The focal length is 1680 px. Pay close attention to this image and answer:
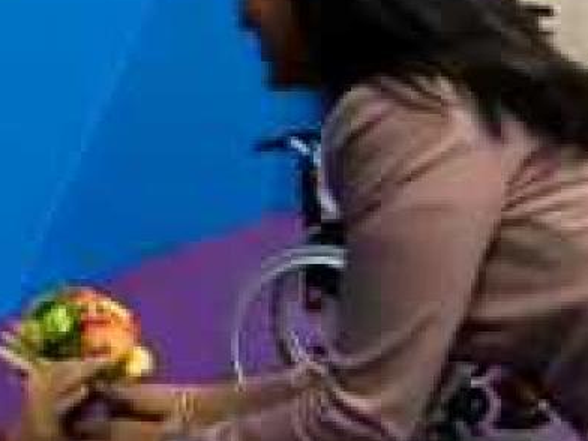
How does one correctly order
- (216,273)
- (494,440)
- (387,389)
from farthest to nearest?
(216,273), (494,440), (387,389)

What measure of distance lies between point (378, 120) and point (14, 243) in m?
3.12

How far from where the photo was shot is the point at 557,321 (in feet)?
4.64

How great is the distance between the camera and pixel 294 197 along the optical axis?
7737mm

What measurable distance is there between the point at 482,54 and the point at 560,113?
8 centimetres

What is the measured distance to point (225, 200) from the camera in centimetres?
657

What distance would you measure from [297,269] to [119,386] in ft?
7.61

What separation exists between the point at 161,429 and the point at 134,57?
3.70m

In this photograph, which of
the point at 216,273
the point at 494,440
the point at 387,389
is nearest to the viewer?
the point at 387,389

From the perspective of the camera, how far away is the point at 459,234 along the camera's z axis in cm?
133

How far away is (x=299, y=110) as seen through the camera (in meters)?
7.56

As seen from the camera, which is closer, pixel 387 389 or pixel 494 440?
pixel 387 389

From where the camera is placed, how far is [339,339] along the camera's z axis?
1.42 meters

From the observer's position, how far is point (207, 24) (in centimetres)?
588

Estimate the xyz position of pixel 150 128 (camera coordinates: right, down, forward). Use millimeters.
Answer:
(-463, -299, 5446)

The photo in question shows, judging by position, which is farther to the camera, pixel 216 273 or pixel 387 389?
pixel 216 273

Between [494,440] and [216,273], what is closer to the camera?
[494,440]

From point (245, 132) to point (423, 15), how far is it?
213 inches

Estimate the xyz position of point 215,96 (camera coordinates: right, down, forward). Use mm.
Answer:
(-288, -453, 6167)

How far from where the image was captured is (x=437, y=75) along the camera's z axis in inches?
53.3

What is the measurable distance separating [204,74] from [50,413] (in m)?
4.42

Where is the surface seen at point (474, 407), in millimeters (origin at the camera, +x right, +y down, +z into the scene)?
(348, 363, 3353)

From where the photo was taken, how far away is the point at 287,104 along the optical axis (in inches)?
293
